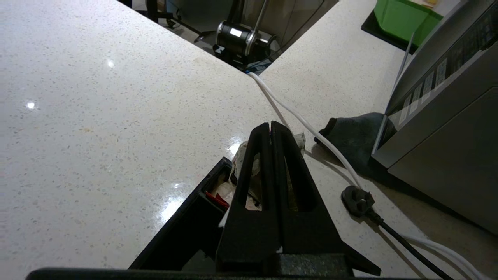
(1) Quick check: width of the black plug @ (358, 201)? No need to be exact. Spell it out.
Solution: four centimetres
